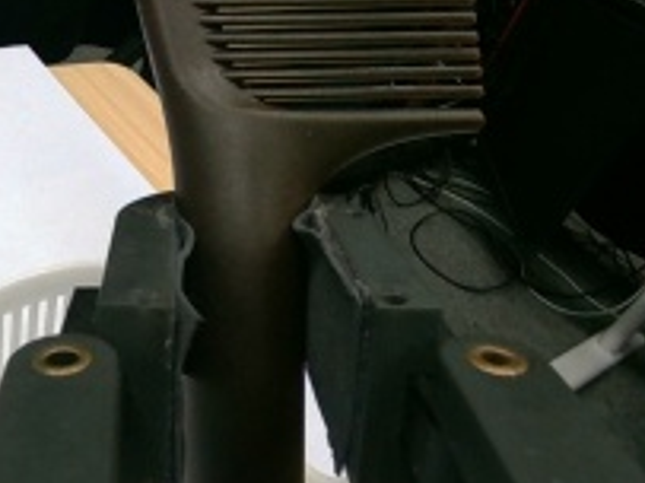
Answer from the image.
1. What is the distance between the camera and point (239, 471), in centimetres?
8.8 centimetres
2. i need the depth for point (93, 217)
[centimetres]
39.4 centimetres
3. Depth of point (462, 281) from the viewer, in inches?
66.1 inches
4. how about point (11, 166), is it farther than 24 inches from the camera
no
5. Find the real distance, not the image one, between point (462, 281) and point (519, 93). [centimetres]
48.9 centimetres
